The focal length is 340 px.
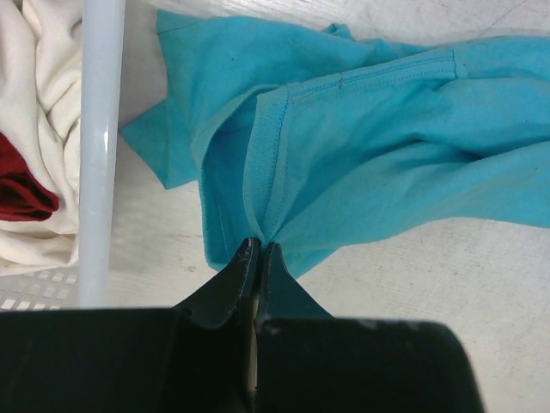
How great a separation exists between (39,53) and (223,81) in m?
0.093

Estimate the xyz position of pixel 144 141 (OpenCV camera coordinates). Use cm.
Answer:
(-9.0, -4.8, 23.6)

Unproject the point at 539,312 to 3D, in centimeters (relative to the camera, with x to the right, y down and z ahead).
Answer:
(25.8, 9.9, 32.4)

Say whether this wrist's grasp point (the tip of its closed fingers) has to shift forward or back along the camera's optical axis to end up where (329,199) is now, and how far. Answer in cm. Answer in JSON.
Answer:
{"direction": "forward", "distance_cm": 5.8}

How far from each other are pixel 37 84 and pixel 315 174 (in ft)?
0.489

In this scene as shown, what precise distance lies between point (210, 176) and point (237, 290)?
10.9 cm

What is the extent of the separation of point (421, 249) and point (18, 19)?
298 mm

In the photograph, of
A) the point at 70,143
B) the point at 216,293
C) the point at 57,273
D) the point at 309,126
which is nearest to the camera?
the point at 216,293

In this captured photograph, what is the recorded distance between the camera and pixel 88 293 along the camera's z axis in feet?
0.546

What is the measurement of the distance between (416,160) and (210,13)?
15.8 cm

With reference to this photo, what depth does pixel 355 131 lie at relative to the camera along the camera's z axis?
0.693 ft

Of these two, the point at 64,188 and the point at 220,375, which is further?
the point at 64,188

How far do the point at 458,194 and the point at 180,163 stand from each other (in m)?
0.187

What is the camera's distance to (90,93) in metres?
0.124

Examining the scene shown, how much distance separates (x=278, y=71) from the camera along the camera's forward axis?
20.7cm

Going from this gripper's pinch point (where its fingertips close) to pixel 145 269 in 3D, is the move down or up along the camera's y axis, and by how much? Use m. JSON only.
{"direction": "down", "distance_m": 0.034}

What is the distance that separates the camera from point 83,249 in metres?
0.155

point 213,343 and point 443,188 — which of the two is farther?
point 443,188

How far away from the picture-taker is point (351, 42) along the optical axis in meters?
0.203

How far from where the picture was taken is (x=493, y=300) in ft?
1.037

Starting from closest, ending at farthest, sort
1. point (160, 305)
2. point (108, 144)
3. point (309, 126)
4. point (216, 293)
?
point (216, 293) → point (108, 144) → point (309, 126) → point (160, 305)

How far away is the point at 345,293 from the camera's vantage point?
1.009ft

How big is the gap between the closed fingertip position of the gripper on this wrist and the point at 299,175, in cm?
6.8

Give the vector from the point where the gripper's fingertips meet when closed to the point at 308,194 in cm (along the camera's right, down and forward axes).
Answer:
(2.7, -2.7, 6.0)

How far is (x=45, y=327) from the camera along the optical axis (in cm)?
3.2

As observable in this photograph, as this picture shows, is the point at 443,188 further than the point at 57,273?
No

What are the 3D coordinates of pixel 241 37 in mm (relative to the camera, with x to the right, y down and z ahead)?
(-19, -103, 200)
